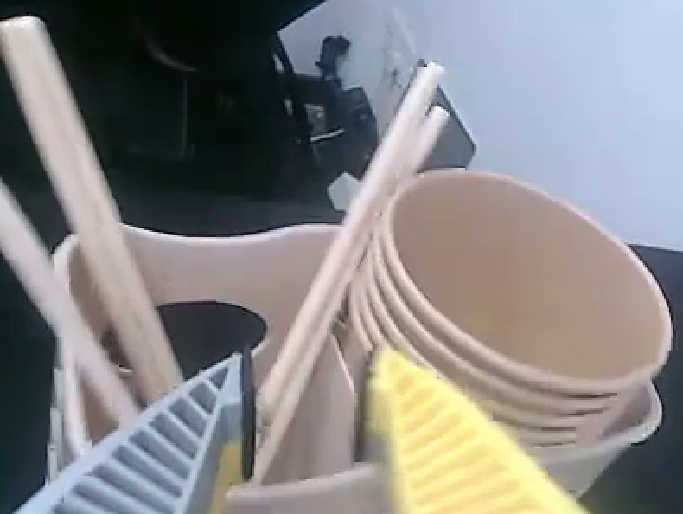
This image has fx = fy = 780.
Pick the nearer of point x=497, y=319 and point x=6, y=286.
=> Point x=497, y=319
What's farther from the viewpoint: point x=6, y=506 or point x=99, y=506?
=> Point x=6, y=506
Give me the depth of point x=604, y=478.
=> 40 centimetres
point x=493, y=314 vs point x=59, y=490, which is further away
=> Point x=493, y=314
How far is point x=604, y=478 to point x=99, y=506?
=> 36 centimetres
